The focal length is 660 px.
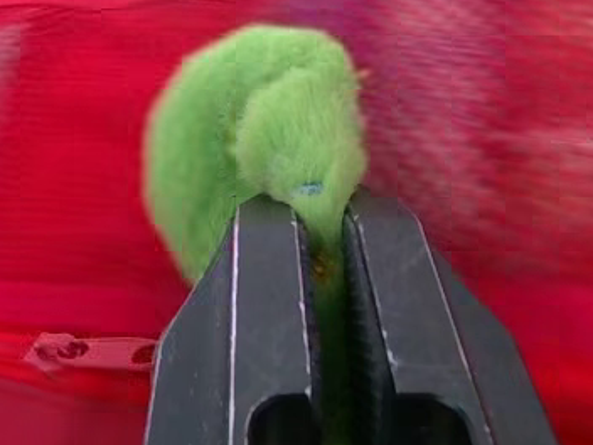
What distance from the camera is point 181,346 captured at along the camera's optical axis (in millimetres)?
65

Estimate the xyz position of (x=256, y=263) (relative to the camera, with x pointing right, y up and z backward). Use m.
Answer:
(-0.004, -0.004, -0.071)

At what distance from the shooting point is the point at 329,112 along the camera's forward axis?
3.51 inches

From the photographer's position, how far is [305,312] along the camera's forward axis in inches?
2.57

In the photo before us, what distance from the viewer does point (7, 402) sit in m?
0.134

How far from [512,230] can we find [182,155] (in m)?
0.056

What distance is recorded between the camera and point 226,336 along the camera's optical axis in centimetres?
6.4

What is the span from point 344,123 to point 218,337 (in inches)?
1.52

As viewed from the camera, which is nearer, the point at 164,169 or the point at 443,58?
the point at 164,169

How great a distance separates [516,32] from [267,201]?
0.076m

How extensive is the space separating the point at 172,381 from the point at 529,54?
100 mm

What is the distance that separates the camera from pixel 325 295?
3.17 inches

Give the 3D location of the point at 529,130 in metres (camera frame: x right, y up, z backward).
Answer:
(0.042, 0.017, -0.122)

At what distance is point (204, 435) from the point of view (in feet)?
0.191

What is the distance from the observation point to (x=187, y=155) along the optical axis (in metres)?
0.100

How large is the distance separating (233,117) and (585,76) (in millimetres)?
70

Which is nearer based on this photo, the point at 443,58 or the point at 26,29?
the point at 443,58

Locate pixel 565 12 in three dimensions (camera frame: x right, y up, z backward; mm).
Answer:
(54, 42, -132)

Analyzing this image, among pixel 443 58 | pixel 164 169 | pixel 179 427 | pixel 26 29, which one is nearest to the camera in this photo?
pixel 179 427

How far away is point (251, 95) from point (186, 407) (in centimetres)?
4.9

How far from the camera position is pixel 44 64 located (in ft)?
0.586

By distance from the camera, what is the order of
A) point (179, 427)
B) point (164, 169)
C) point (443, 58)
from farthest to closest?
point (443, 58) > point (164, 169) > point (179, 427)
